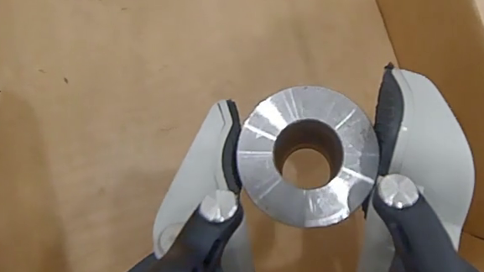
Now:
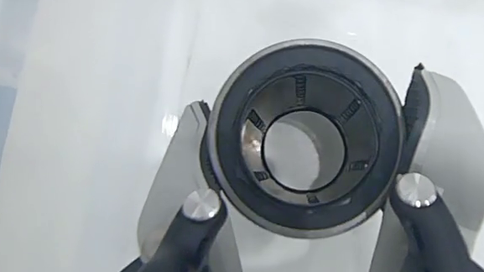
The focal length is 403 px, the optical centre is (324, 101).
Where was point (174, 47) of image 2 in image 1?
out of view
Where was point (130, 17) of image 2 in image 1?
out of view
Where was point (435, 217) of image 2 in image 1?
on the gripper
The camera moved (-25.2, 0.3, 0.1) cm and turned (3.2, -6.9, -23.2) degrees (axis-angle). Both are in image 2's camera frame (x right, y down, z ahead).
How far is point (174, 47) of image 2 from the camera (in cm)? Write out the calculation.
Same point in image 1: out of view, so can't triangulate
Depth by eye ≈ 17.5 cm
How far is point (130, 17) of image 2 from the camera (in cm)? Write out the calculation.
Same point in image 1: out of view, so can't triangulate
Depth by eye ≈ 17.1 cm
